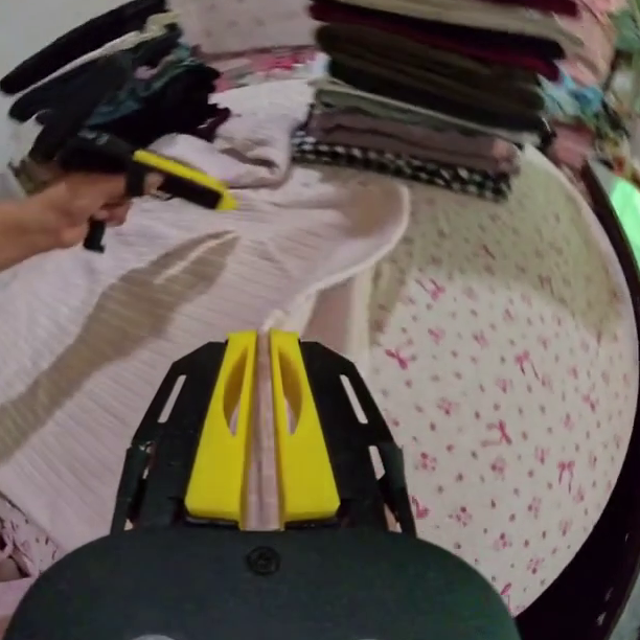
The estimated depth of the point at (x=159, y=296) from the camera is 0.31 meters.
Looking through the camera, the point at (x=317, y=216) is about 0.38 meters away.
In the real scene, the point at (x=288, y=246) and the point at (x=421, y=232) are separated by 0.18 meters, point to point.
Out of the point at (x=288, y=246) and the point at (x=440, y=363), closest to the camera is the point at (x=440, y=363).
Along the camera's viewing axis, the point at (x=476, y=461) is 0.23 meters out.
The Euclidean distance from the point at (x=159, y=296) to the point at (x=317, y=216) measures 0.23 meters.
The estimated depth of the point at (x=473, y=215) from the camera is 0.39 meters.
